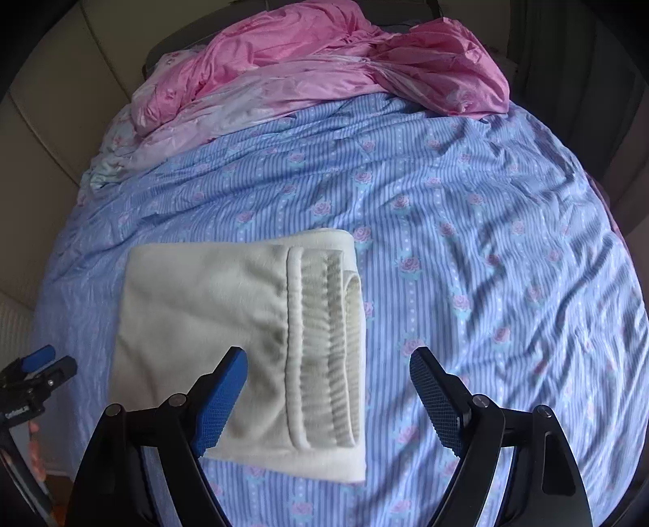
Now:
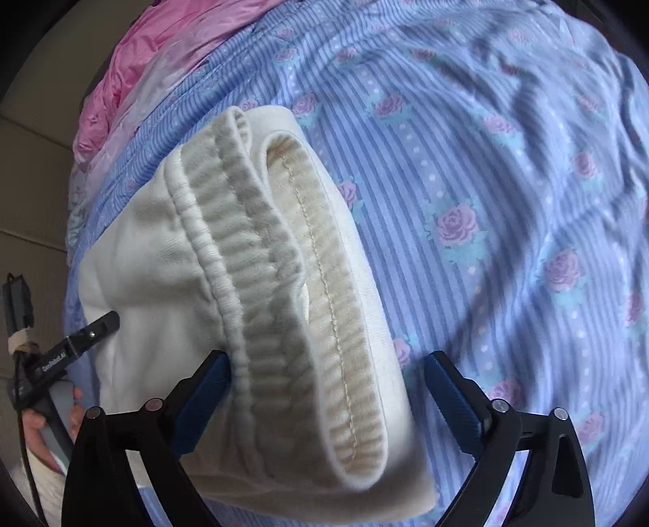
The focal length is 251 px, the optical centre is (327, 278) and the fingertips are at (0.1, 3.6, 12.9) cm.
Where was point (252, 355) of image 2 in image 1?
[305, 379]
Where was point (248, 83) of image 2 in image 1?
[328, 181]
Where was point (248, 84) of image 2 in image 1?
[328, 184]
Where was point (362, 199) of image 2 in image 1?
[373, 317]
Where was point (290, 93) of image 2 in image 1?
[355, 214]
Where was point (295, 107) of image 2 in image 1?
[355, 232]
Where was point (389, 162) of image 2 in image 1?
[395, 302]
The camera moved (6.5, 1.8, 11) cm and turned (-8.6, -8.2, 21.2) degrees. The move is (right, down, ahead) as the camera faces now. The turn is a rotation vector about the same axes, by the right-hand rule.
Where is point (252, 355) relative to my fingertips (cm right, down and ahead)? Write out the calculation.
In image 1: (305, 379)
Lens distortion: small
Without the rotation = (305, 379) rotated by (8.6, 8.2, -21.2) degrees = (370, 333)
Shift in x = 370 - 252 = 118 px
Pixels from centre = 370 - 327 = 43 px
Depth = (focal length * move right - pixels from centre * move ahead) / shift = (251 * 6.5 - 43 * 11) / 118 = (1631.5 - 473) / 118 = 1158.5 / 118 = 9.8 cm
Right of the camera ≈ -3.1 cm
Down from the camera ≈ 3.2 cm
From the fingertips = (right, down, depth) - fingertips = (-3.1, 3.2, 9.8) - (0.1, 3.6, 12.9) = (-3.2, -0.4, -3.1) cm
If I closed now, would that point be between the fingertips? maybe
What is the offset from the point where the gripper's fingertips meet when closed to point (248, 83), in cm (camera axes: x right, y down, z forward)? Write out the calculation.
In image 1: (328, 181)
Lens distortion: too large to triangulate
Estimated depth ≈ 18.3 cm
Right of the camera ≈ -7.8 cm
Down from the camera ≈ -19.3 cm
From the fingertips = (right, down, depth) - fingertips = (-7.8, -19.3, 18.3) - (0.1, 3.6, 12.9) = (-7.9, -22.9, 5.4) cm
If I closed now, would that point be between the fingertips? no
